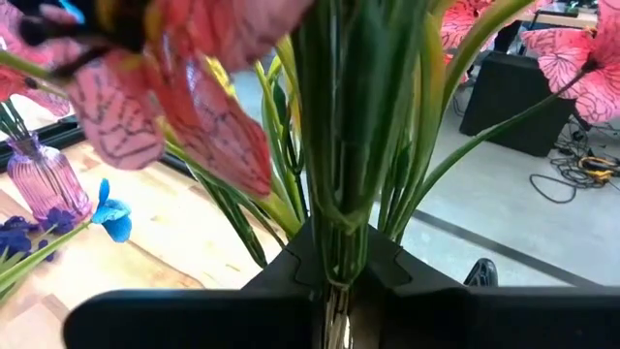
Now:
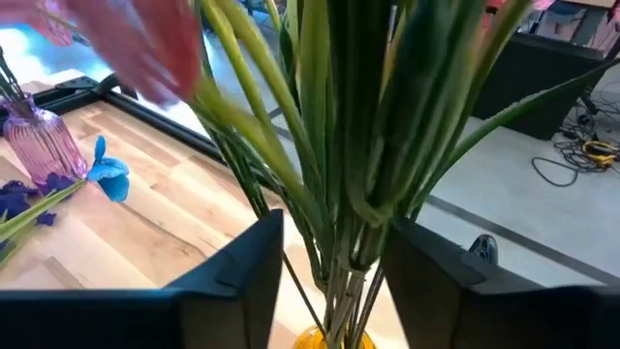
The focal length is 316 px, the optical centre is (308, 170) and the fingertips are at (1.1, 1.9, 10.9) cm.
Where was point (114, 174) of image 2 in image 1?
[118, 215]
